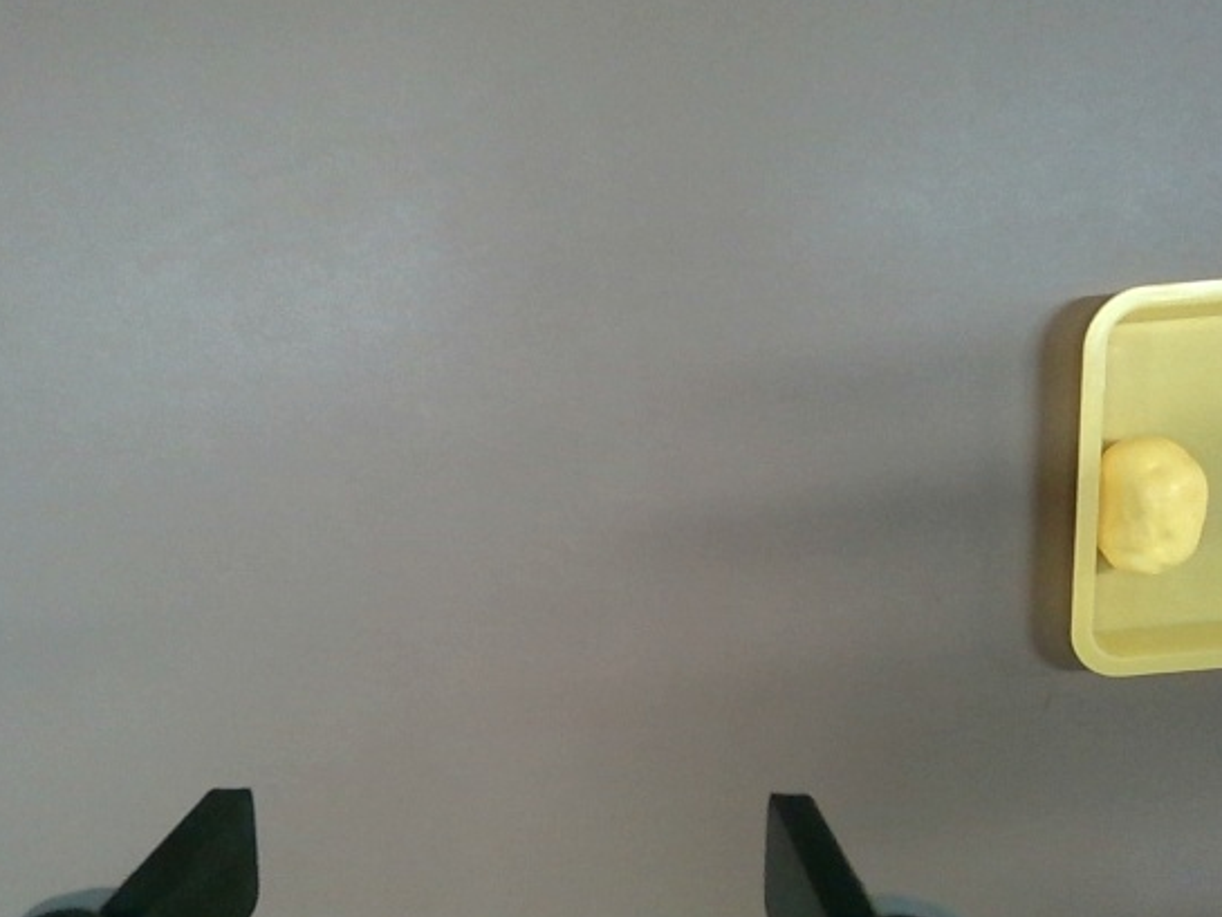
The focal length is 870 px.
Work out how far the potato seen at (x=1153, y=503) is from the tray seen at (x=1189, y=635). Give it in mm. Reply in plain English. Around 116 millimetres.
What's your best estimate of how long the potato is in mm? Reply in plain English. Around 88 millimetres, longest side.
